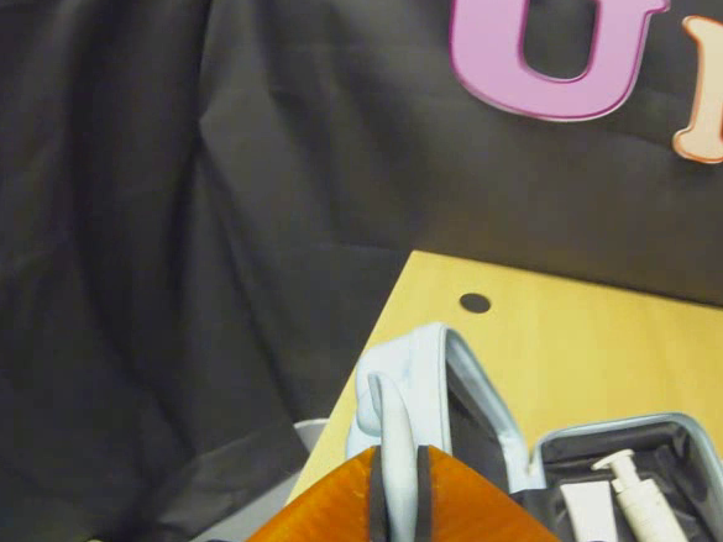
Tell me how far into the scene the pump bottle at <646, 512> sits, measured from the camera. 24.0 centimeters
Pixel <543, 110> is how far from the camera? 49.5 centimeters
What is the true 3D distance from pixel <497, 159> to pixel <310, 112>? 32.4 centimeters
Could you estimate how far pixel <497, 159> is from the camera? 58.0 centimeters
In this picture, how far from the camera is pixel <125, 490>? 59.3 centimeters
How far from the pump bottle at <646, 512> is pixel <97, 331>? 79.0 centimeters
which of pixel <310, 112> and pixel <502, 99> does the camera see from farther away Pixel <310, 112>
